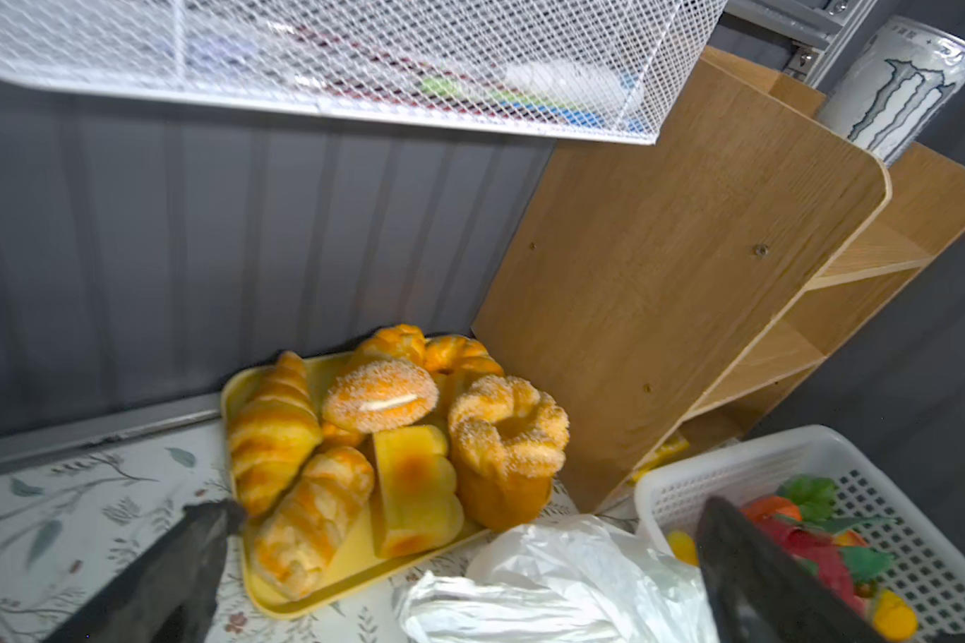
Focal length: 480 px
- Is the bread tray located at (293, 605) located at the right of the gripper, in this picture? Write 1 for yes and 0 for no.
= 0
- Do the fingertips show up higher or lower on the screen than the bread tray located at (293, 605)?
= higher
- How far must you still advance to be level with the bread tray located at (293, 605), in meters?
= 0.154
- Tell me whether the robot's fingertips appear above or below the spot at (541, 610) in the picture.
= above
